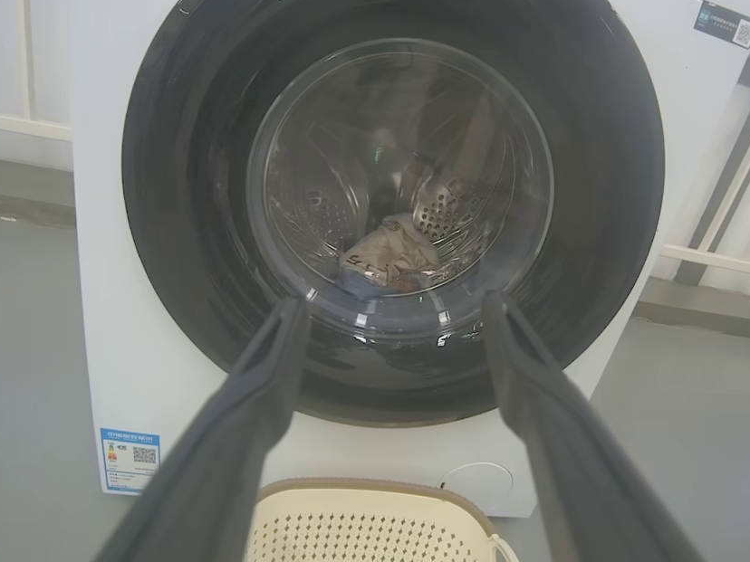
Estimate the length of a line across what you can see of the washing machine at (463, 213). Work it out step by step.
Real span ≈ 59.7 cm
Endpoints: (77, 213), (675, 213)
Apparent span = 675 - 77 = 598 px
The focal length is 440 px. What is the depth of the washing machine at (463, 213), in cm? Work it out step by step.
Depth = focal length * real span / apparent span = 440 * 59.7 / 598 = 43.9 cm
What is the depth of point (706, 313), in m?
1.527
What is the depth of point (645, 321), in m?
1.478
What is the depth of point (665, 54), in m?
0.401
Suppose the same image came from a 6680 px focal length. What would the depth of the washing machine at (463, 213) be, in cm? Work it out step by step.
Depth = focal length * real span / apparent span = 6680 * 59.7 / 598 = 666.9 cm
